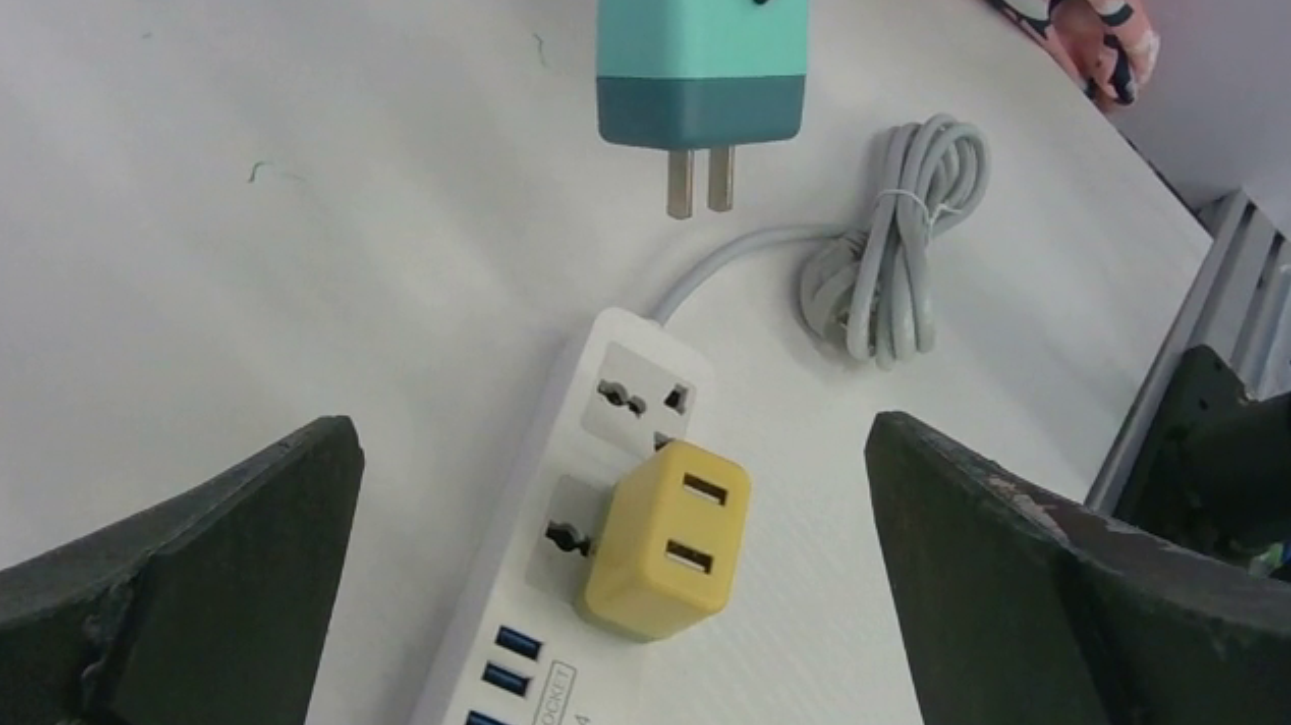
Input: Which one is farther, camera-wise: the yellow plug near 666,544 or the teal plug near 703,53?
Output: the yellow plug
Input: Does the yellow plug near 666,544 have a width larger than 0.088 m?
Output: no
Input: Report the depth value at the white power strip.
Output: about 0.220 m
